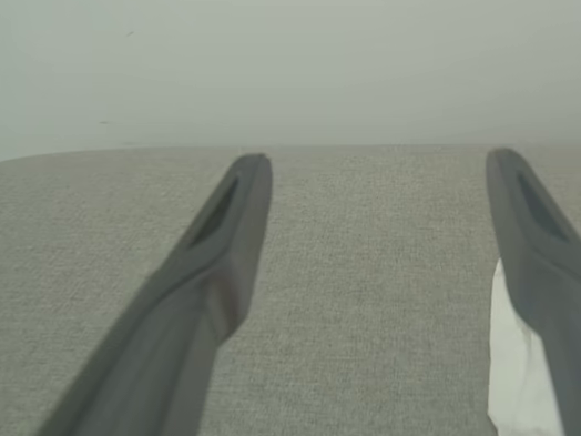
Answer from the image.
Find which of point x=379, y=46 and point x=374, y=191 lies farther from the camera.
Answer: Point x=379, y=46
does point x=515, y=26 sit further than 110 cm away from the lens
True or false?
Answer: False
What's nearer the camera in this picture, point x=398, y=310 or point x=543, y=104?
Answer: Point x=398, y=310
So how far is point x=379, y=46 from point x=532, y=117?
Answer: 18.8 cm
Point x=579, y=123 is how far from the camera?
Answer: 54.8 cm
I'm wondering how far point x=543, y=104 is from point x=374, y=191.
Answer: 29.9 cm
